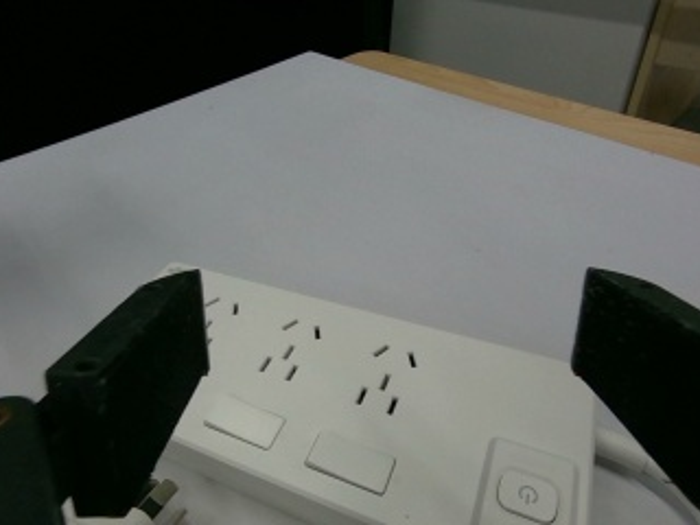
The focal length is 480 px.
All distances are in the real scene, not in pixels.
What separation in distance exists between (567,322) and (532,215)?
0.297 feet

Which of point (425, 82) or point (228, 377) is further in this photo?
point (425, 82)

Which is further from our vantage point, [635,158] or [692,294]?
[635,158]

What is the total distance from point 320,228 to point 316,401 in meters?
0.147

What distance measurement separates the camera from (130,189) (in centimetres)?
36.8

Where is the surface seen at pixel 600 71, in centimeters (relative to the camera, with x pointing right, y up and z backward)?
(65.8, 50.3, -124.1)

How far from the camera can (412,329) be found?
0.208 meters

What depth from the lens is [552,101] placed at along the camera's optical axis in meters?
0.459

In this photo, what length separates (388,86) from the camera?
480 mm

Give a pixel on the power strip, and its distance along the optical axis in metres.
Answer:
(379, 403), 0.181 metres

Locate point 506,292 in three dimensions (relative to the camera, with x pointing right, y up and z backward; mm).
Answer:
(83, -16, -252)

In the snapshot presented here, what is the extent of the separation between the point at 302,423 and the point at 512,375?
83 millimetres

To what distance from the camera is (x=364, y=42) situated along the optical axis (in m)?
1.446

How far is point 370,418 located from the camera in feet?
0.580

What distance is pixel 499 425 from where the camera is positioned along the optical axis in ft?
0.560

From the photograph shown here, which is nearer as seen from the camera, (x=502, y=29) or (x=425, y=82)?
(x=425, y=82)

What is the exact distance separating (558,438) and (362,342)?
83mm

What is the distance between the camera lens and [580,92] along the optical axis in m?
1.297
